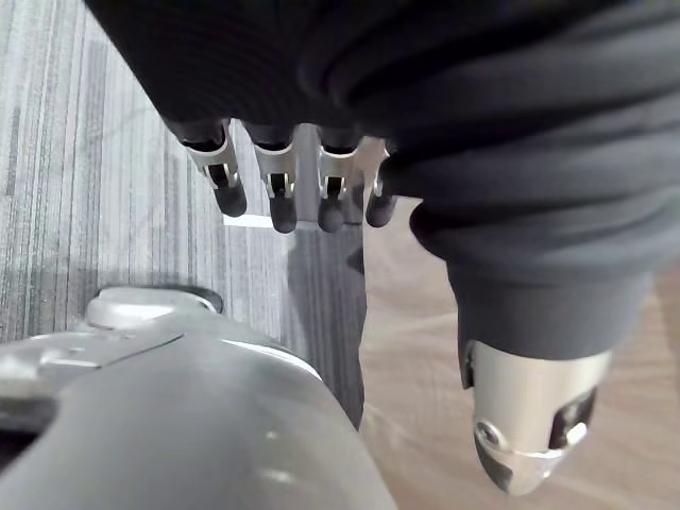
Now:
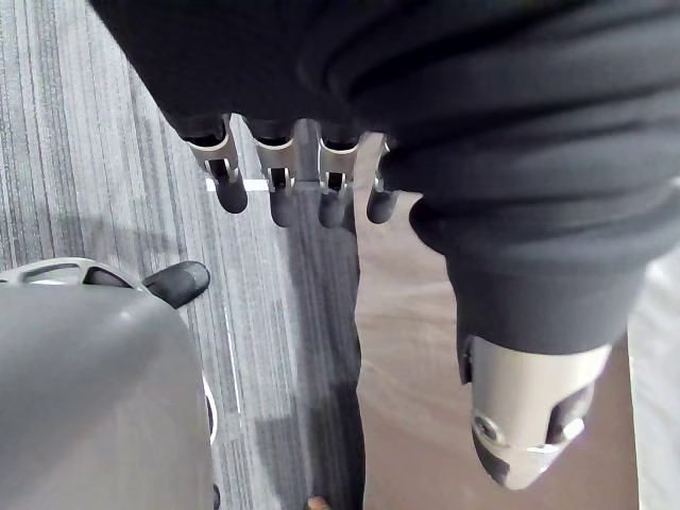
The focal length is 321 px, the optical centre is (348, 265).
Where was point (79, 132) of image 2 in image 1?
[112, 164]
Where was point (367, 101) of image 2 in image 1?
on the gripper
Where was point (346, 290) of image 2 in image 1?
[355, 330]
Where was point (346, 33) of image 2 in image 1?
on the gripper
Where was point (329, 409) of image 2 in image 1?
hidden
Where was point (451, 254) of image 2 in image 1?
on the gripper
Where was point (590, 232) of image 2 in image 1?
on the gripper
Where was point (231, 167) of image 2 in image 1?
on the gripper
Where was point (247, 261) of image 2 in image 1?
[254, 294]
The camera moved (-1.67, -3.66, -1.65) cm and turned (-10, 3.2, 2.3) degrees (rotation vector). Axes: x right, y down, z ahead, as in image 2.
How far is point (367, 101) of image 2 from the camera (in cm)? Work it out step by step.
In image 1: it moves with the camera, so can't triangulate
Depth by eye ≈ 6.2 cm
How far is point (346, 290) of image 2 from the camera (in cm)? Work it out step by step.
In image 1: (355, 330)
Lens distortion: small
Corrected for the turn = (355, 330) rotated by (10, -3.2, -2.3) degrees = (339, 273)
Disparity in y = 273 − 290 = -17 px
Pixels from centre = 273 − 265 = 8 px
Depth = (focal length × move down − pixels from centre × move ahead) / disparity = (321 × (-3.66) − 8 × (-1.65)) / (-17) = (-1174.86 − (-13.2)) / (-17) = -1161.66 / (-17) = 68.3 cm
